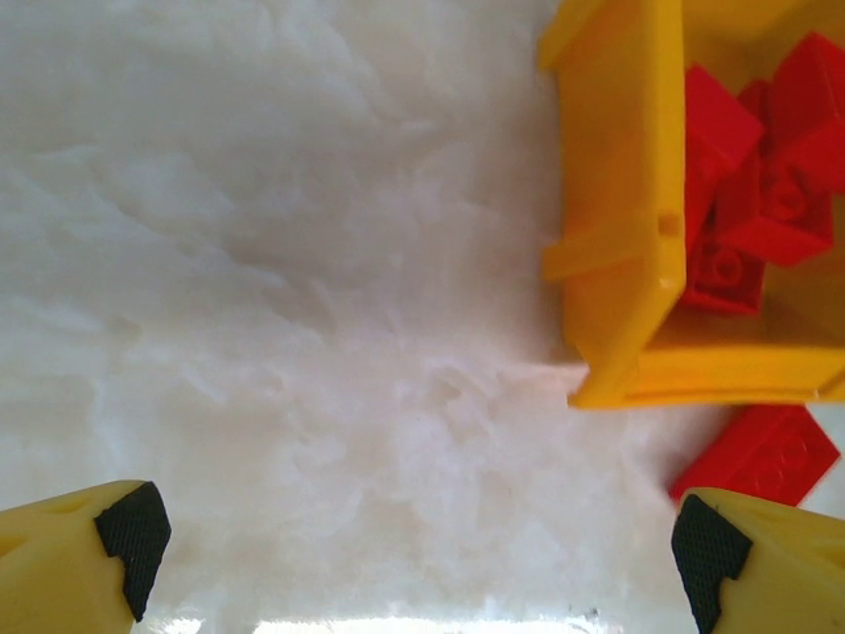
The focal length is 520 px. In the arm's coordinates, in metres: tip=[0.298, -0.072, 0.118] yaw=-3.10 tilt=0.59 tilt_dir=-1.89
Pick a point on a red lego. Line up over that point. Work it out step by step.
Red lego: pixel (808, 85)
Where the gripper would land: (352, 438)
Error right in the image ~ 0.143 m
Error up in the image ~ 0.121 m
Image right, in the arm's axes = (cos(yaw), sin(yaw)) = (cos(-3.10), sin(-3.10)) = (-0.999, -0.042)
Image up, in the arm's axes = (-sin(yaw), cos(yaw)) = (0.042, -0.999)
Move = error right * image right + error up * image up = 0.143 * (-0.999, -0.042) + 0.121 * (0.042, -0.999) = (-0.138, -0.127) m
New position = tip + move = (0.298, -0.072) + (-0.138, -0.127) = (0.160, -0.199) m
Length of the move = sqrt((-0.138)**2 + (-0.127)**2) = 0.188 m
Lined up to begin with (within 0.02 m)? 0.188 >= 0.02, so no
